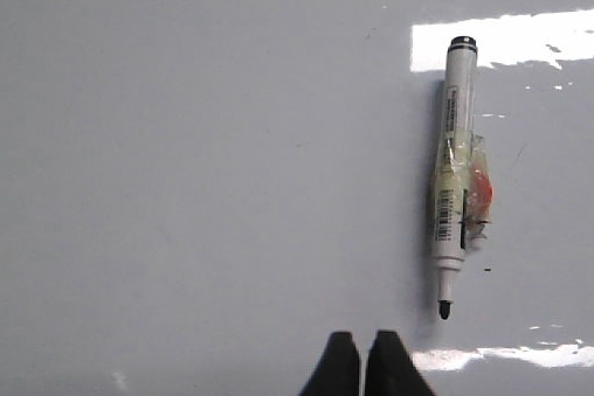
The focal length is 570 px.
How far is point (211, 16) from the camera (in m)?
0.314
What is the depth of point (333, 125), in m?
0.296
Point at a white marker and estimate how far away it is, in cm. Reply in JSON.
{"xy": [454, 186], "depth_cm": 26.2}
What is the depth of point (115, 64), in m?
0.305
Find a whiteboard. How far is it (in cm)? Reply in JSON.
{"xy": [199, 186], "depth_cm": 28.7}
